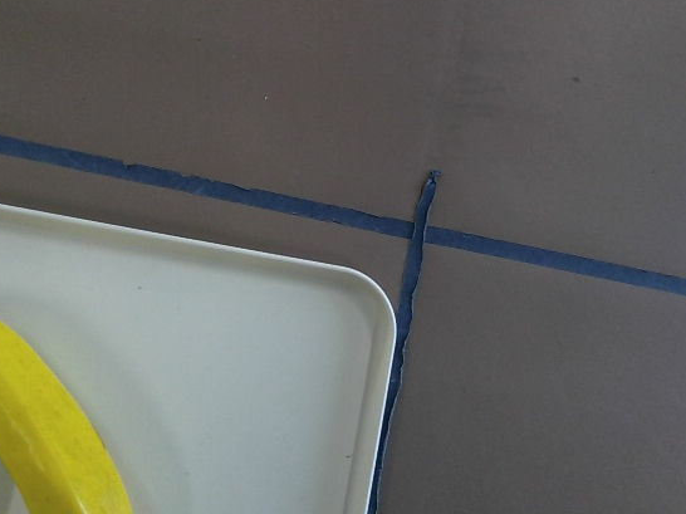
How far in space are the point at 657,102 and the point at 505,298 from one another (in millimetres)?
157

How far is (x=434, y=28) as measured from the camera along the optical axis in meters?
0.345

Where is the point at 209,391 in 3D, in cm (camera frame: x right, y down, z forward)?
(-7.1, 7.2, 31.4)

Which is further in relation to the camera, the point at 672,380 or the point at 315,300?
the point at 672,380

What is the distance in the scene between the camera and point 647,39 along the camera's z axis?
36.0cm

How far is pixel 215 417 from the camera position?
31.3cm

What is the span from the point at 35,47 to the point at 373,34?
189 mm

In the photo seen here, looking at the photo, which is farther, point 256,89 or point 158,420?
point 256,89

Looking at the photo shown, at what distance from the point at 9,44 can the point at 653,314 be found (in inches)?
15.67

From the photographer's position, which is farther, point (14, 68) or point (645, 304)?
point (645, 304)

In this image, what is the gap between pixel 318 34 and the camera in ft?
1.106

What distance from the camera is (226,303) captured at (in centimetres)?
31.8

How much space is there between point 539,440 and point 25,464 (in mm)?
264

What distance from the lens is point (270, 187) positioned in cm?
32.7

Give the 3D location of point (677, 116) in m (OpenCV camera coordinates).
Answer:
(0.206, -0.087, 0.358)

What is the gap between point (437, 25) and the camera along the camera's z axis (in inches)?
13.59

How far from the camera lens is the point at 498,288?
337 mm

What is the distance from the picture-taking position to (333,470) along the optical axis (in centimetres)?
31.6

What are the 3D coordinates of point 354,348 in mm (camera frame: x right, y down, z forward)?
(7, 50, 322)

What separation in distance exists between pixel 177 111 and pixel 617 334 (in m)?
0.284

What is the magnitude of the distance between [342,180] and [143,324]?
0.440ft
